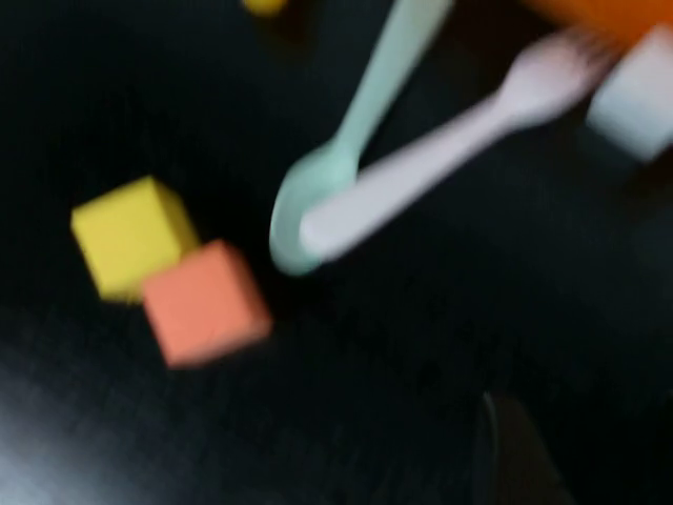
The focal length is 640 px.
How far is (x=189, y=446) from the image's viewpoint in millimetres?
273

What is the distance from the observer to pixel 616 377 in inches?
10.35

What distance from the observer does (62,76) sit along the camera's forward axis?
0.309 metres

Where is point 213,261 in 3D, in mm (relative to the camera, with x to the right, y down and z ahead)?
(-47, -2, 250)

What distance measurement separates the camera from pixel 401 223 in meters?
0.282

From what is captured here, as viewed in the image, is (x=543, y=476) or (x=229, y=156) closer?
(x=543, y=476)

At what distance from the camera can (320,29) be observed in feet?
0.995

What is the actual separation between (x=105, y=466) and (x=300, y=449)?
0.084 meters

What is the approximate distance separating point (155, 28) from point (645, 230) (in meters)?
0.242

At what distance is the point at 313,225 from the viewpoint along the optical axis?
276 mm

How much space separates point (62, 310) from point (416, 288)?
158mm

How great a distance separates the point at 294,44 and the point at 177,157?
0.252ft

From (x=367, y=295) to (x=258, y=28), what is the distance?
0.139 metres

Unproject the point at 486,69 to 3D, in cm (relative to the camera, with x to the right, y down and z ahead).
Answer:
(6.9, -8.9, 29.1)

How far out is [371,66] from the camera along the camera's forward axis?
0.294 metres

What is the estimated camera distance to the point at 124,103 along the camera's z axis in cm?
30.4

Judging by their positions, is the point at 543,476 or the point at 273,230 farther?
the point at 273,230

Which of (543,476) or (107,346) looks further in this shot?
(107,346)

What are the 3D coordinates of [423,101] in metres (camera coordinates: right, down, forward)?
(0.040, -0.075, 0.292)

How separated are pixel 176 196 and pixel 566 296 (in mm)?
177

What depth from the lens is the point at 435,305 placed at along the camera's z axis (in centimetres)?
27.4
